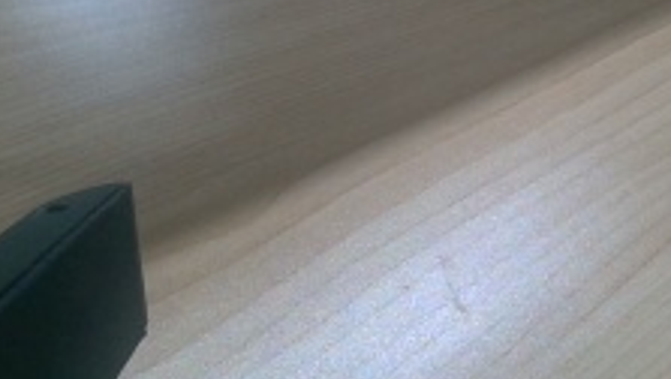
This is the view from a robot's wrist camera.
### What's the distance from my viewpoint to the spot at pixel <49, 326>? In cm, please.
About 7.7 centimetres

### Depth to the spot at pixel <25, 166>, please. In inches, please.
About 6.9 inches

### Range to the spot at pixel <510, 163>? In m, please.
About 0.187 metres

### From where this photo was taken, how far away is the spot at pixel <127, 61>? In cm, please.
About 20.0 centimetres

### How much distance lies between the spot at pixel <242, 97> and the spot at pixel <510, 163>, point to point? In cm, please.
About 8.1 centimetres

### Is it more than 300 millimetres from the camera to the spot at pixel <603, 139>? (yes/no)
No

